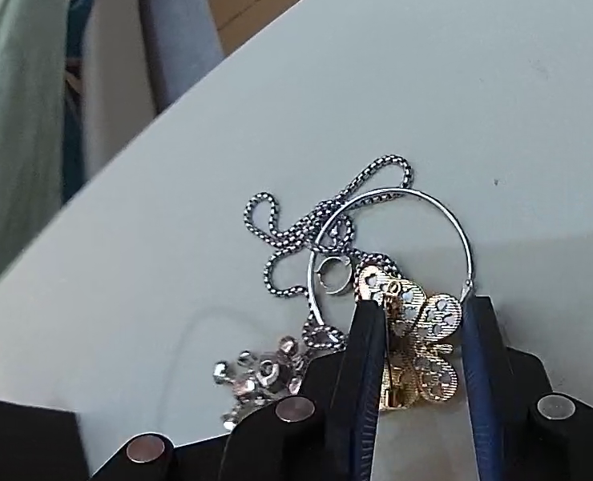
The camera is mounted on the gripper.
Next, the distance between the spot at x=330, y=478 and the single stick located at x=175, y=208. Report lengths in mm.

single stick not found

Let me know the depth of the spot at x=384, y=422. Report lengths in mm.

128 mm

